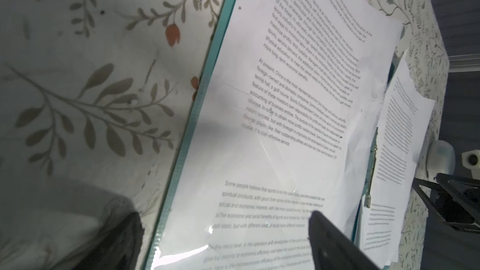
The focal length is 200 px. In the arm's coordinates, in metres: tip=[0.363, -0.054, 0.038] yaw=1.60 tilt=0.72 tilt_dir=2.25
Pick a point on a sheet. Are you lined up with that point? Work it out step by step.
Sheet: pixel (288, 119)
Spot straight below the gripper: (196, 201)
Error right in the image ≈ 0.082 m
Error up in the image ≈ 0.042 m
Image right, in the arm's axes = (cos(yaw), sin(yaw)) = (cos(1.60), sin(1.60)) = (-0.029, 1.000)
Image up, in the arm's axes = (-sin(yaw), cos(yaw)) = (-1.000, -0.029)
Move = error right × image right + error up × image up = 0.082 × (-0.029, 1.000) + 0.042 × (-1.000, -0.029) = (-0.044, 0.081) m
Goal = tip + move = (0.363, -0.054) + (-0.044, 0.081) = (0.319, 0.027) m
Distance to move = √((-0.044)² + 0.081²) = 0.092 m
Lined up (within 0.02 m)? 0.092 ≥ 0.02, so no
